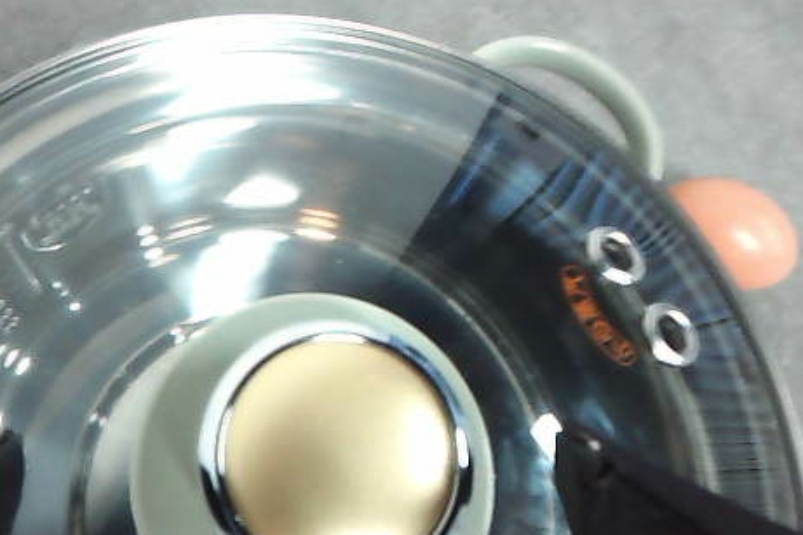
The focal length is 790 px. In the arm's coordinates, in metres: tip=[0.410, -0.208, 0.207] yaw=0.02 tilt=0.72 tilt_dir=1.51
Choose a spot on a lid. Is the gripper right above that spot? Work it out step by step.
Lid: pixel (61, 274)
Spot straight below the gripper: (289, 452)
Offset right in the picture ~ -0.059 m
Offset up in the picture ~ 0.064 m
Picture right, in the arm's axes = (cos(yaw), sin(yaw)) = (cos(0.02), sin(0.02)) = (1.000, 0.020)
Picture up, in the arm's axes = (-sin(yaw), cos(yaw)) = (-0.020, 1.000)
Move = offset right * picture right + offset up * picture up = -0.059 * (1.000, 0.020) + 0.064 * (-0.020, 1.000) = (-0.060, 0.063) m
Goal = tip + move = (0.410, -0.208) + (-0.060, 0.063) = (0.350, -0.145) m
Distance to move = sqrt((-0.060)**2 + 0.063**2) = 0.087 m
Lined up (within 0.02 m)? 0.087 >= 0.02, so no
